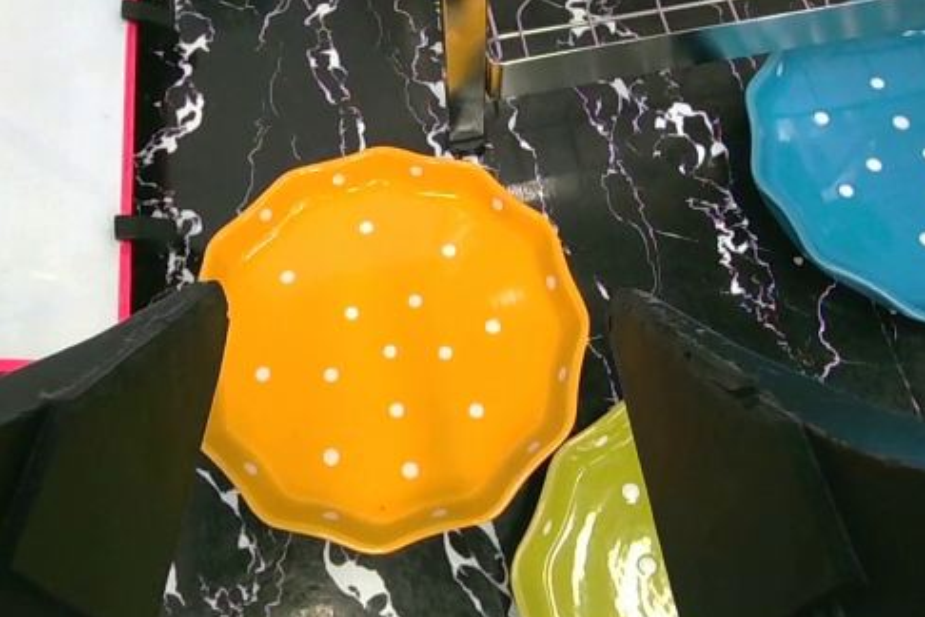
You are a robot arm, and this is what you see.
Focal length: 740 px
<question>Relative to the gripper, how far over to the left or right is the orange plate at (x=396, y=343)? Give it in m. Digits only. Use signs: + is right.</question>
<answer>-0.014</answer>
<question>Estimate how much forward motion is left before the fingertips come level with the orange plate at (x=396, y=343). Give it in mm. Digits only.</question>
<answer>106</answer>
